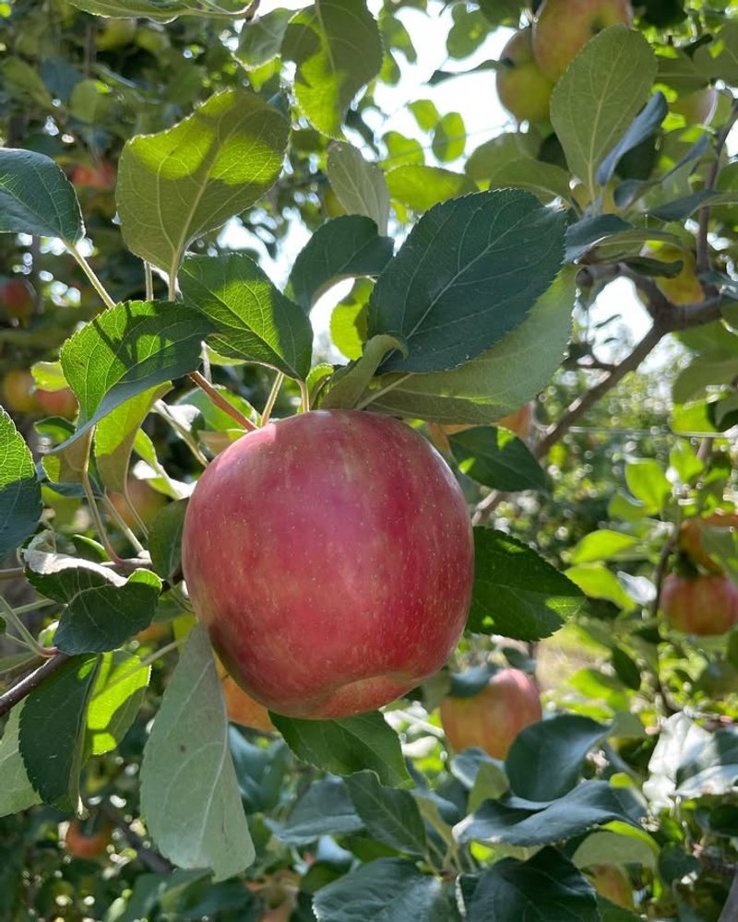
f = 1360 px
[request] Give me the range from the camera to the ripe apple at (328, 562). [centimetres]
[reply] Roughly 35.7 centimetres
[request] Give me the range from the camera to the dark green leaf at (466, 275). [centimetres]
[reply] Roughly 37.1 centimetres
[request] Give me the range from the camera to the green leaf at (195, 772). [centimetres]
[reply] Roughly 35.2 centimetres
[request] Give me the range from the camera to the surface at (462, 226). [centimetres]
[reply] Roughly 37.1 centimetres
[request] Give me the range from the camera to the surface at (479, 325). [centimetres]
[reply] Roughly 36.4 centimetres
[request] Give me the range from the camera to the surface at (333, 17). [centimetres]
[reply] Roughly 51.2 centimetres
